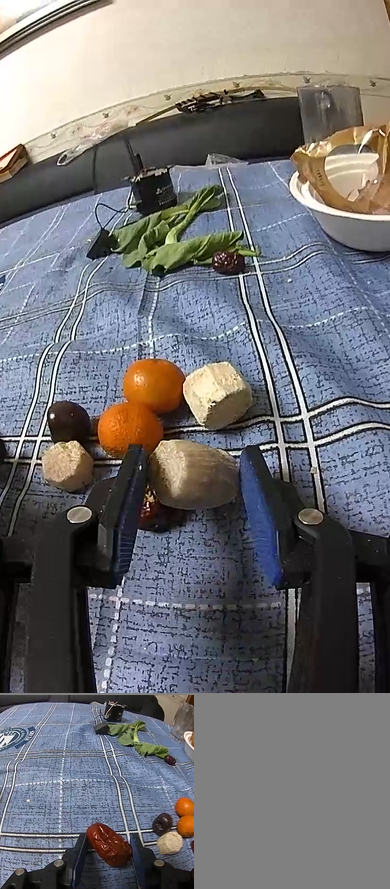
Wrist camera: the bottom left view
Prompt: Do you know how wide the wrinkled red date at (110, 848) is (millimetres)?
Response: About 25 mm, judging by the image.

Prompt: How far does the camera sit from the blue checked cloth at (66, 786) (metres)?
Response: About 0.161 m from the camera.

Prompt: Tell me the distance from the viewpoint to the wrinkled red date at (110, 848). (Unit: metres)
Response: About 0.104 m from the camera.

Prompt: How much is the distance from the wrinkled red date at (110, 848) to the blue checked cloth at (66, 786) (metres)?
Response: Just about 0.097 m.

